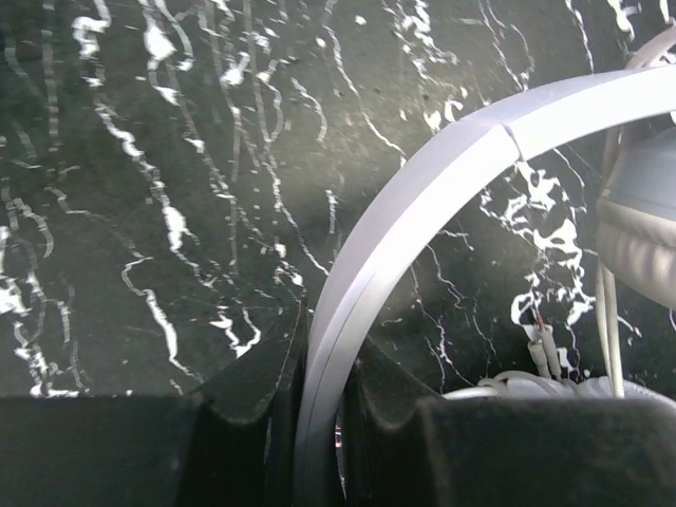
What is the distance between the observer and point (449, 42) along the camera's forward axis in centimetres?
27.6

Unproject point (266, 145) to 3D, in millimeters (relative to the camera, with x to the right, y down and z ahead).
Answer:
(-44, -67, 282)

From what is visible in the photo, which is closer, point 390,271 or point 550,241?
point 390,271

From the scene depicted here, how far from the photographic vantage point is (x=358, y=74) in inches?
10.93

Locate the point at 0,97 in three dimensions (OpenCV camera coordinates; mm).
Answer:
(-207, -95, 273)

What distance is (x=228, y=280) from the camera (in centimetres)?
29.4

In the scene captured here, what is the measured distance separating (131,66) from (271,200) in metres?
0.116

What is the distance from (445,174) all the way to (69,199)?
27.7 centimetres

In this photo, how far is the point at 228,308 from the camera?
0.974ft

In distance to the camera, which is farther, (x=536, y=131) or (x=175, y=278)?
(x=175, y=278)

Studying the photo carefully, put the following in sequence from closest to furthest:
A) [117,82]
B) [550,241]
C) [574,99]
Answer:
[574,99], [117,82], [550,241]

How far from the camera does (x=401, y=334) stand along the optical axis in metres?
0.303

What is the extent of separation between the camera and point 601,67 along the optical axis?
281 mm

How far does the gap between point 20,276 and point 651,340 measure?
421 millimetres

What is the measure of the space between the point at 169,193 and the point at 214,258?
0.049 m

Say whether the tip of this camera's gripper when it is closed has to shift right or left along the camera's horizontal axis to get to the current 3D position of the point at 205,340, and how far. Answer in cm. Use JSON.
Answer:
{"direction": "left", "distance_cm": 8.2}

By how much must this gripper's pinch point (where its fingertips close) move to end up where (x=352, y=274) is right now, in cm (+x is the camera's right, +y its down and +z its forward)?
(0.8, -1.5, -5.9)

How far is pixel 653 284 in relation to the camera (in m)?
0.109

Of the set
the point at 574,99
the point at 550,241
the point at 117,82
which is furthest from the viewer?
the point at 550,241

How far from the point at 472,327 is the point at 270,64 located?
211 mm

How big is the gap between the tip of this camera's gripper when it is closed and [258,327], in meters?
0.161

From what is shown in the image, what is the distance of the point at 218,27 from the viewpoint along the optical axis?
27.1 centimetres

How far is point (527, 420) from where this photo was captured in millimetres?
33

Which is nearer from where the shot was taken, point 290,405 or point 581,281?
point 290,405

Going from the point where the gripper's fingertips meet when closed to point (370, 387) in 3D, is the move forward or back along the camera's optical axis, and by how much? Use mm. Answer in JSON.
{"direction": "back", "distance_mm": 67}

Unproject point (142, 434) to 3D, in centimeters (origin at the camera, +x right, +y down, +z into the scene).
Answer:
(-1.4, 1.3, 3.2)

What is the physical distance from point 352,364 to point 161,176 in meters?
0.233
